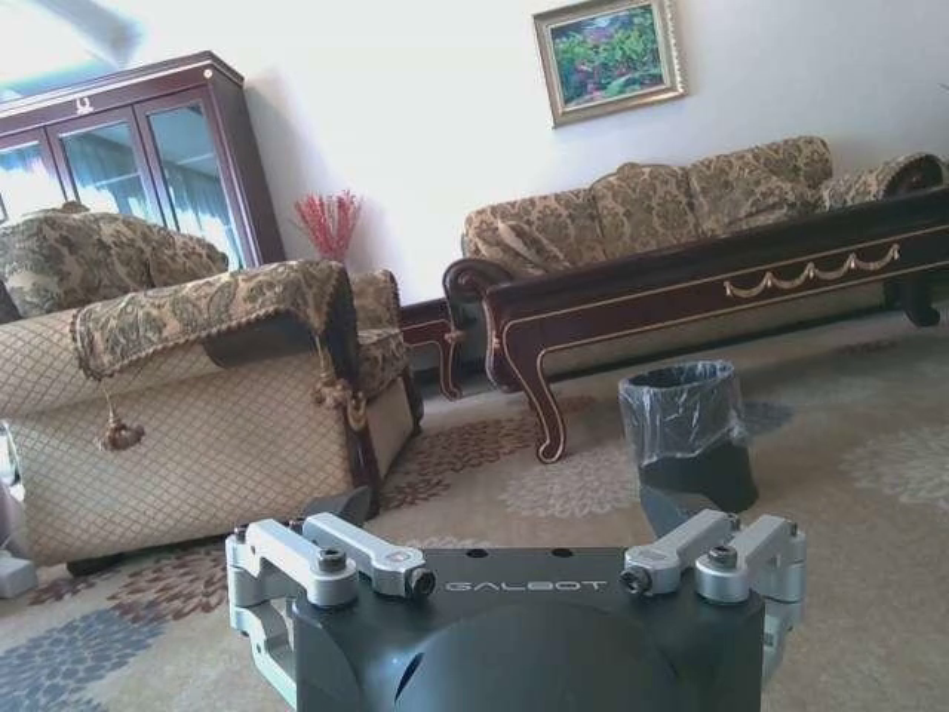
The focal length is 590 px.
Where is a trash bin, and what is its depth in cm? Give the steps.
Position in the image: (687, 436)
Edges: (632, 450), (745, 431)
Size in pixels = sqrt((745 - 632)**2 + (450 - 431)**2) = 115 px
True size ~ 20.1 cm
Distance = focal length * true size / size in pixels = 590 * 20.1 / 115 = 103.1 cm
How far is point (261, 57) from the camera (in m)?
3.514
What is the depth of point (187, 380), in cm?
140.2
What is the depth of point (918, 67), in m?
3.333
